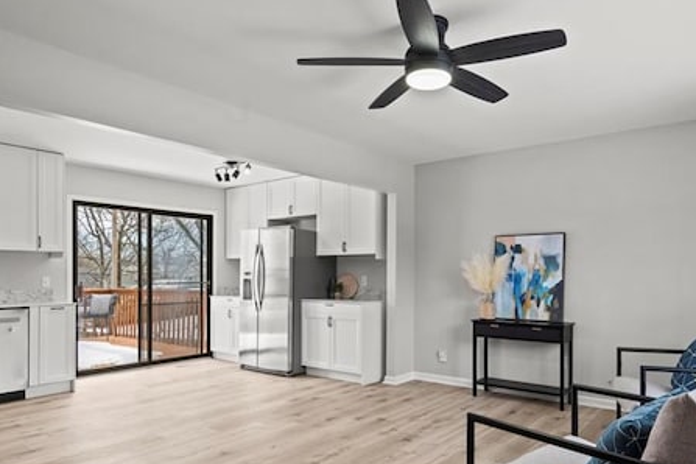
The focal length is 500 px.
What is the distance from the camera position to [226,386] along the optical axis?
5.48 meters

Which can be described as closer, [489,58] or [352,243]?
[489,58]

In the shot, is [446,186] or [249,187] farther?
[249,187]

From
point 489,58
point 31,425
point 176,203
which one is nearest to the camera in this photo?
point 489,58

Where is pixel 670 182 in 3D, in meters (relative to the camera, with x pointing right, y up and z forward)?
(2.75, 0.42, 4.15)

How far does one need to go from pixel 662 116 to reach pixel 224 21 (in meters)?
3.43

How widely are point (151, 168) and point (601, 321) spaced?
529 cm

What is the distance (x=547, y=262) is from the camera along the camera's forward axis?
15.5 ft

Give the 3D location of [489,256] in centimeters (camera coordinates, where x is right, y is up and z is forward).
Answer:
(149, -26, 518)

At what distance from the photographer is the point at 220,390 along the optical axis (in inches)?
210

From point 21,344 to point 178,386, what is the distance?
1.51 meters

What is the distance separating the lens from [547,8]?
2.47 metres

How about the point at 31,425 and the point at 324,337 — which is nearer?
the point at 31,425

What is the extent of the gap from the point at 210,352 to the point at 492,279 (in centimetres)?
447

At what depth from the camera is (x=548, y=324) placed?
4.46 meters

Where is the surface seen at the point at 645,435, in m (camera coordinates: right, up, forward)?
(0.90, -0.62, 1.43)

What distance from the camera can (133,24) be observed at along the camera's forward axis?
2771 millimetres

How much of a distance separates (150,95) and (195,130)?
357 millimetres

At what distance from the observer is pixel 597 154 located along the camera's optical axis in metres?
4.57

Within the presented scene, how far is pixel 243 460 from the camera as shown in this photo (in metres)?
3.26

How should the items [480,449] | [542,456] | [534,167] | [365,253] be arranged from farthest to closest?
[365,253] → [534,167] → [480,449] → [542,456]

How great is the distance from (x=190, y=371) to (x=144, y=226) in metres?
2.04

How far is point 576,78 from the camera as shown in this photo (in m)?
3.28
